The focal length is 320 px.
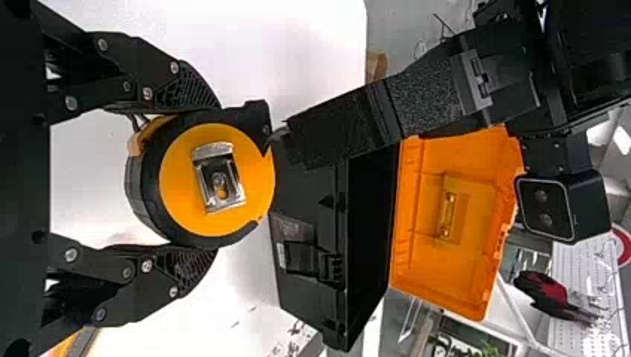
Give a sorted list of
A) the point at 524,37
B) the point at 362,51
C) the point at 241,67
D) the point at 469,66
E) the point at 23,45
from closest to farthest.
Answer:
1. the point at 23,45
2. the point at 469,66
3. the point at 524,37
4. the point at 241,67
5. the point at 362,51

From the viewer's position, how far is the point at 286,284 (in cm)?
54.3

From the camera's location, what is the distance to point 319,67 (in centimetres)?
53.6

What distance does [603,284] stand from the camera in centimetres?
109.9

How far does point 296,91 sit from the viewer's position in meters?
0.50

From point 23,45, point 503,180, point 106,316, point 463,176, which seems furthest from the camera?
point 463,176

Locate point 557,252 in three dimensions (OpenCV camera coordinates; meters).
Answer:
(0.924, 0.293, 1.250)

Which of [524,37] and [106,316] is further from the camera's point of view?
[524,37]

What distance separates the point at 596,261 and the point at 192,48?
150.2 centimetres

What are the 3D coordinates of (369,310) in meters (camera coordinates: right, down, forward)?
(0.091, 0.245, 0.594)

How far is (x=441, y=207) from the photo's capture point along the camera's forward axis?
1.863ft

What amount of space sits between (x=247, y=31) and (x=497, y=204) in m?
0.43

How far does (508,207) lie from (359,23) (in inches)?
16.54

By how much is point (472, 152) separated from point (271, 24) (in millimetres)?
348

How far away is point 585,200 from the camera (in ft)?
0.68

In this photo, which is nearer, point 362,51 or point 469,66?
point 469,66

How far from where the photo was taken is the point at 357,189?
60.0 centimetres

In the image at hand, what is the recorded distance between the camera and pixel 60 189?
0.26 m

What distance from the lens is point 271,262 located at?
1.779 ft

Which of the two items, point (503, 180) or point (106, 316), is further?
point (503, 180)

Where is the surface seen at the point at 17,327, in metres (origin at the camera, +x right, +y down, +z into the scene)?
(-0.089, 0.044, 0.095)

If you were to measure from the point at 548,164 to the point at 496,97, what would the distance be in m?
0.09

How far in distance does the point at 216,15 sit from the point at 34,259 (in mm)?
330
